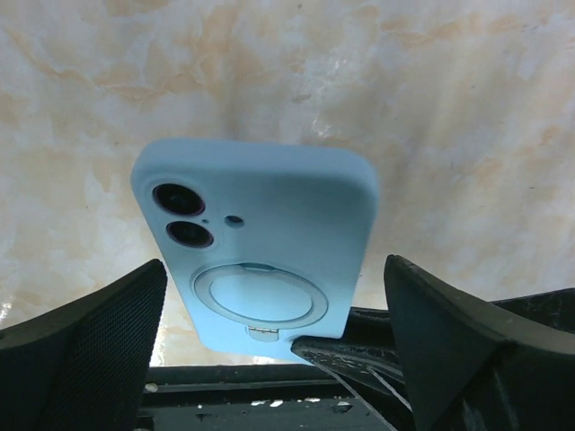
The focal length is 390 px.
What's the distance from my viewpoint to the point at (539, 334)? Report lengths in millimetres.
About 77 millimetres
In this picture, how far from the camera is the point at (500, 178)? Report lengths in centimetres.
About 27.3 centimetres
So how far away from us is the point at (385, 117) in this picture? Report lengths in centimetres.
About 23.0 centimetres
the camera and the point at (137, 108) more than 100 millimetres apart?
Yes
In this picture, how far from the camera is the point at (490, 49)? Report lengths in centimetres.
About 22.7 centimetres
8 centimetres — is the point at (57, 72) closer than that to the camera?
No
